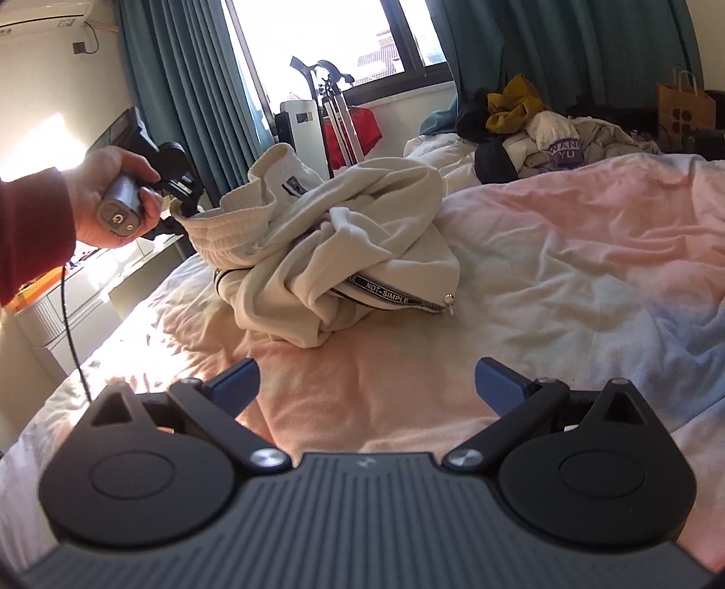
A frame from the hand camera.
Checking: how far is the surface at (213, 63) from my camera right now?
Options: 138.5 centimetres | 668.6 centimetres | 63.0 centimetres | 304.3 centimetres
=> 138.5 centimetres
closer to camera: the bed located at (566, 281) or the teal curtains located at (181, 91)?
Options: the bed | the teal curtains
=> the bed
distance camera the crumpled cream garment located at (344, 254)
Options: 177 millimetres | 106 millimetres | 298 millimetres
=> 298 millimetres
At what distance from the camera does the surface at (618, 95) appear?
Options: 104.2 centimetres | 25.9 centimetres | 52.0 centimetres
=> 104.2 centimetres
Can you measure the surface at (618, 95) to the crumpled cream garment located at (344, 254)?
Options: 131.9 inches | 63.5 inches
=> 63.5 inches
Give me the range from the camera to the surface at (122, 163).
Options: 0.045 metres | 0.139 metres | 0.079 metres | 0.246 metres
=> 0.246 metres
